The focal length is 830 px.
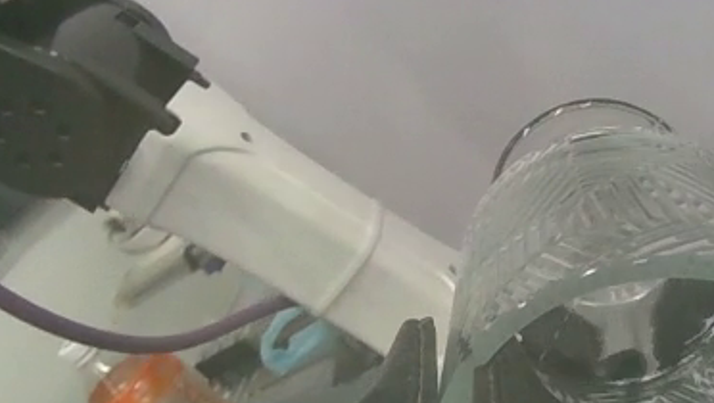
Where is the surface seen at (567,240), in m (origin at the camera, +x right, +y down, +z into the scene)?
(0.034, 0.006, 0.131)

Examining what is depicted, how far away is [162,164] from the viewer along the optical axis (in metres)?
0.37

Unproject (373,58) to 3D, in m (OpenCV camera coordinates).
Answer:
(0.016, -0.118, 0.701)

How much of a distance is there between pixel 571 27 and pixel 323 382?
16.99 inches

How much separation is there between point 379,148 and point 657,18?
0.861 ft

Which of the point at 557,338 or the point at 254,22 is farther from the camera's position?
the point at 254,22

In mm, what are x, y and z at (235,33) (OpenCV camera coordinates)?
(-98, -138, 714)

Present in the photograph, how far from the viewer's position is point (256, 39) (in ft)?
2.34

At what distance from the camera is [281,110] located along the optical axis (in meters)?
0.75

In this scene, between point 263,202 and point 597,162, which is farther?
point 263,202

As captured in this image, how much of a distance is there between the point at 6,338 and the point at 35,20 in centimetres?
216.7

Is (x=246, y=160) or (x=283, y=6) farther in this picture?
(x=283, y=6)

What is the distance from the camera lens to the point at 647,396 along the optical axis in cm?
15.3

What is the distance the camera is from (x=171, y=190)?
14.98 inches

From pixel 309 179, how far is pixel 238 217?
0.04 metres

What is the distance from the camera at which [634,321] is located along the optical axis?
15.9cm

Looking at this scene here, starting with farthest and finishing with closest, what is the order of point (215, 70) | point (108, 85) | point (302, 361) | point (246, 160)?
point (302, 361)
point (215, 70)
point (246, 160)
point (108, 85)

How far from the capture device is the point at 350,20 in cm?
68.7

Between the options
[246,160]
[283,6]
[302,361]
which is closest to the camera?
[246,160]

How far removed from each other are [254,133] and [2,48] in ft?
0.36

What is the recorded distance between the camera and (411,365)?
4.52 inches

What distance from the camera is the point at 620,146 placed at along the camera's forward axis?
159 millimetres

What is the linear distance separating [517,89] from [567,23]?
2.75 inches
